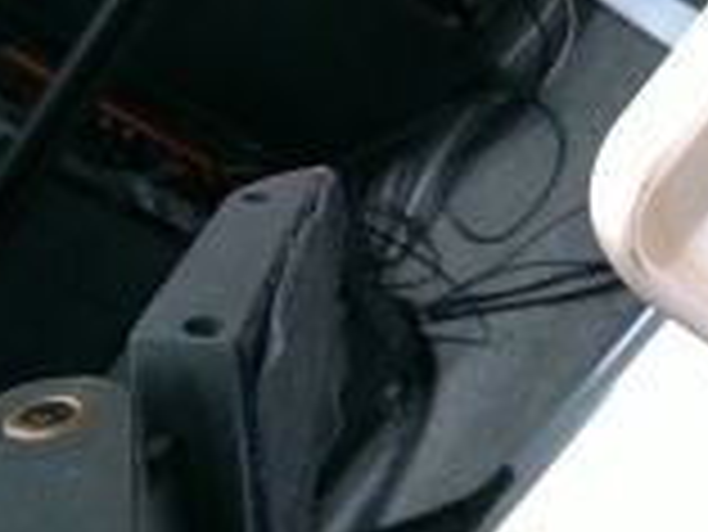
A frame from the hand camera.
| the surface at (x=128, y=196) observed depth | 1.63 m |
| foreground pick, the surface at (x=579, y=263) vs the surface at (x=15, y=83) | the surface at (x=579, y=263) |
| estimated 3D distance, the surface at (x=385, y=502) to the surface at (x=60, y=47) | 0.86 m |
